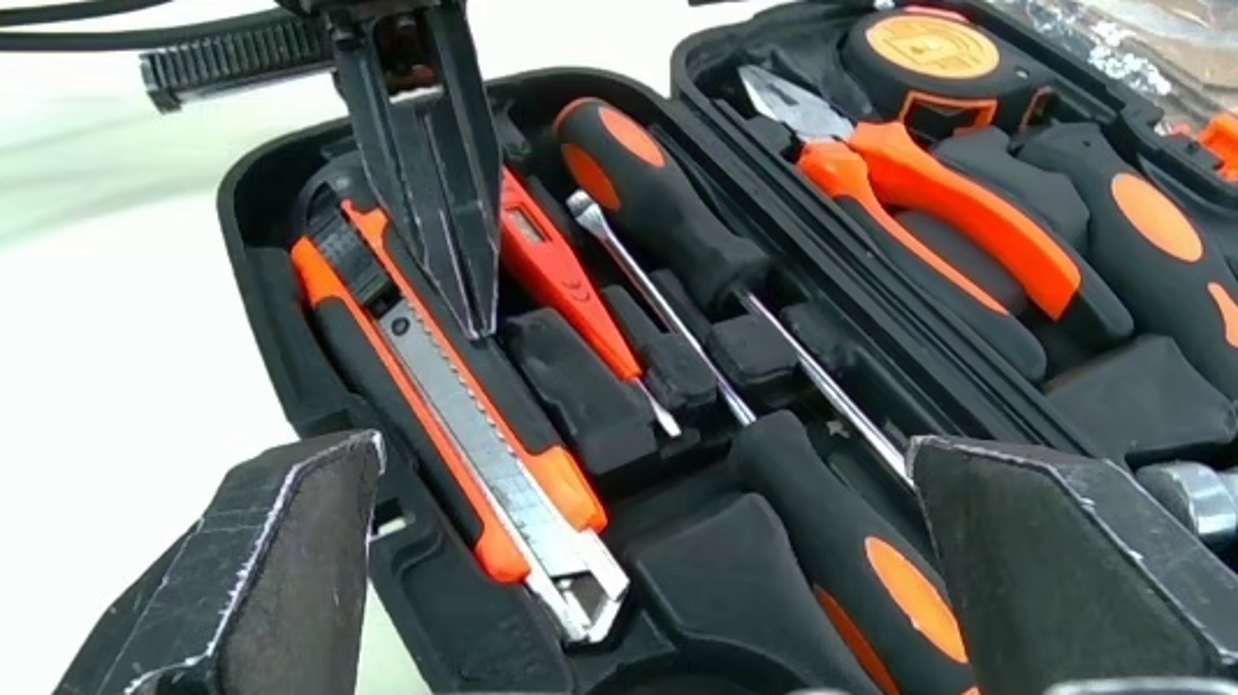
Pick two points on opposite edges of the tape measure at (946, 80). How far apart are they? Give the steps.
Actual size: about 6.7 cm
Opposite edges: (856, 29), (1025, 126)
Size in pixels = sqrt((1025 - 856)^2 + (126 - 29)^2) = 195 px
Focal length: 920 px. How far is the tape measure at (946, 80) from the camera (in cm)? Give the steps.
Depth = focal length * actual size / size in pixels = 920 * 6.7 / 195 = 31.6 cm
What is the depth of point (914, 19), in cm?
33.1
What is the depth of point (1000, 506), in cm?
8.5
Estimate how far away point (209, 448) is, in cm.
23.1
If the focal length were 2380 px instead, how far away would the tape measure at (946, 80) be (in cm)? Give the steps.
Depth = focal length * actual size / size in pixels = 2380 * 6.7 / 195 = 81.8 cm
